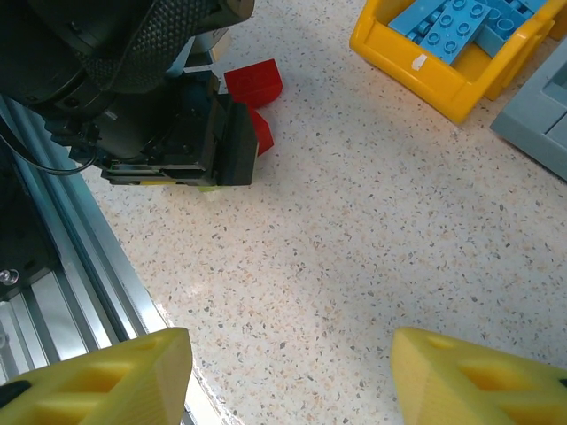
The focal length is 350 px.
**How far away does the metal rail at (83, 300) sit from the point where this was shot?**
Approx. 27.6 cm.

**Which has the lower depth value, the point at (239, 152) or the point at (224, 262)?**
The point at (239, 152).

**What is the distance between the metal rail at (83, 300) and the point at (239, 152), measured point to point?**
Approx. 17.8 cm.

**More than 50 cm between the camera and the point at (256, 32)?**
No.

**Depth estimate for the point at (327, 97), please.**
Approx. 31.6 cm.

**What's the straight distance from the point at (485, 36) over to the point at (256, 32)?**
Approx. 21.5 cm.

